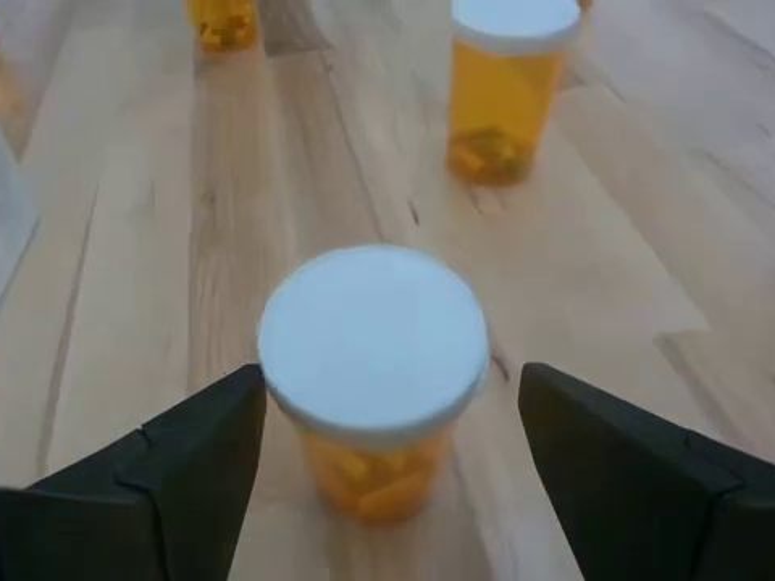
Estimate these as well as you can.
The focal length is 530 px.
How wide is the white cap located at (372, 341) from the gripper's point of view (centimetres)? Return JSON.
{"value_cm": 4.3}
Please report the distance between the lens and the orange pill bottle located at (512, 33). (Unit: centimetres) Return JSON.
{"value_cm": 17.5}
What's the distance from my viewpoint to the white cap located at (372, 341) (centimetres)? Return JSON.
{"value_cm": 10.0}
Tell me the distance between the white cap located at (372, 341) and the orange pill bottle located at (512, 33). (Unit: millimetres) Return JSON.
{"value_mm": 133}
